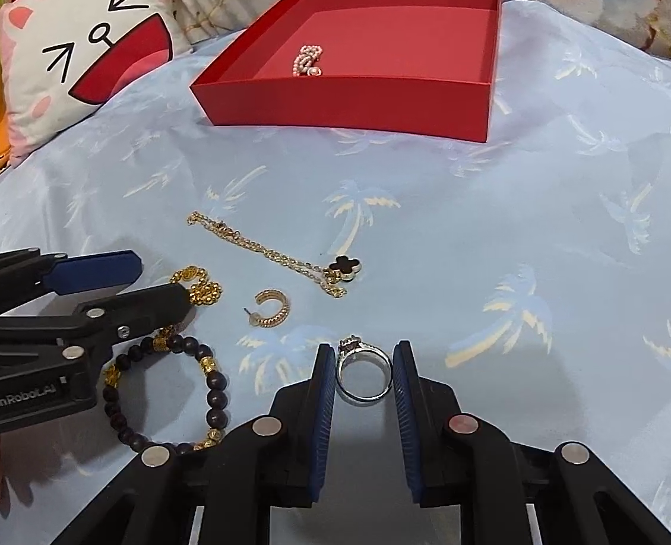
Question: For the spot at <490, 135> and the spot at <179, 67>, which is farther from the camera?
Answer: the spot at <179, 67>

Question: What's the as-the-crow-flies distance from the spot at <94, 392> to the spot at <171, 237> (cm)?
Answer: roughly 13.1 cm

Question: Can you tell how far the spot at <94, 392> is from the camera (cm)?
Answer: roughly 9.6 cm

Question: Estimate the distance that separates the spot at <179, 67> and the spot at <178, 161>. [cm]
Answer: roughly 24.8 cm

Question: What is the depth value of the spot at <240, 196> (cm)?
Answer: roughly 22.4 cm

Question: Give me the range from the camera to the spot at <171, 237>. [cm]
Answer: roughly 21.0 cm

